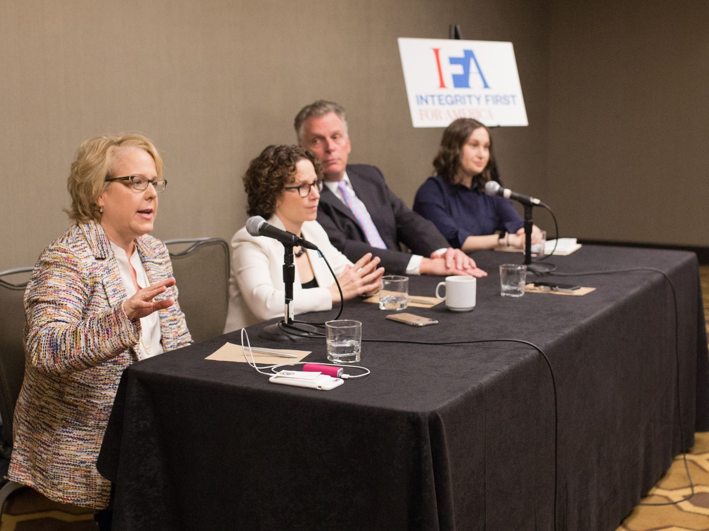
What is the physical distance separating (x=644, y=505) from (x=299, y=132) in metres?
2.06

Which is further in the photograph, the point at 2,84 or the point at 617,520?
the point at 2,84

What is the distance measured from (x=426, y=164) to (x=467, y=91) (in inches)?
66.5

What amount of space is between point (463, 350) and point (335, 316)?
0.53m

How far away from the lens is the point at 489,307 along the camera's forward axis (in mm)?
2563

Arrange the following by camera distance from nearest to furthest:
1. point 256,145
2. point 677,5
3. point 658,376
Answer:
point 658,376
point 256,145
point 677,5

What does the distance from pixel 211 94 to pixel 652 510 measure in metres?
2.60

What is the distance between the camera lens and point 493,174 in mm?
4289

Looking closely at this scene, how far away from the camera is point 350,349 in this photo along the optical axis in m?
1.98

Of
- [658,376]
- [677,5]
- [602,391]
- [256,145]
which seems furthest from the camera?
[677,5]

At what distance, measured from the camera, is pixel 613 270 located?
314 cm

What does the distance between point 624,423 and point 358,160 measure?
2.96 meters

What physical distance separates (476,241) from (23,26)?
6.87 ft

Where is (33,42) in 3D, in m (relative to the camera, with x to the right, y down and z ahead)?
(-1.18, -0.82, 3.26)

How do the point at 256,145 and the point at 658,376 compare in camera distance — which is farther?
the point at 256,145

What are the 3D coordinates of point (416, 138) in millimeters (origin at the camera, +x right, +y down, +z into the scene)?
(414, -854, 5867)

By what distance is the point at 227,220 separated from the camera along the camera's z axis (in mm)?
4277

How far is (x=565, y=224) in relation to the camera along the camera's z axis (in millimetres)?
8226

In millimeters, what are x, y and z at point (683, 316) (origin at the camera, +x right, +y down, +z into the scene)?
(1219, 190, 3211)

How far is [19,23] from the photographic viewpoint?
3.21m

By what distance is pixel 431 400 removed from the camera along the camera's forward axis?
66.5 inches

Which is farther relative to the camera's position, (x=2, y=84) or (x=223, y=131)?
(x=223, y=131)

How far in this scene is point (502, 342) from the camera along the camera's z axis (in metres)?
2.13
